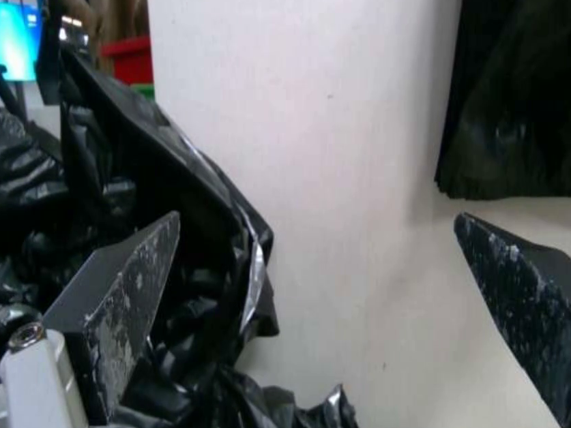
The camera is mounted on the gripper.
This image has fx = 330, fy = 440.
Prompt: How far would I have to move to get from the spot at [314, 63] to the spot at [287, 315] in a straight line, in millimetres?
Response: 304 millimetres.

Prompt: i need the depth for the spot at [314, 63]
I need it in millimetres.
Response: 482 millimetres.

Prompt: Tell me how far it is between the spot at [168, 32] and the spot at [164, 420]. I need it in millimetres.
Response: 414 millimetres.

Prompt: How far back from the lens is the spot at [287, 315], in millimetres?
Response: 562 millimetres.

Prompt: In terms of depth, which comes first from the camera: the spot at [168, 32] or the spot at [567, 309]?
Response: The spot at [567, 309].

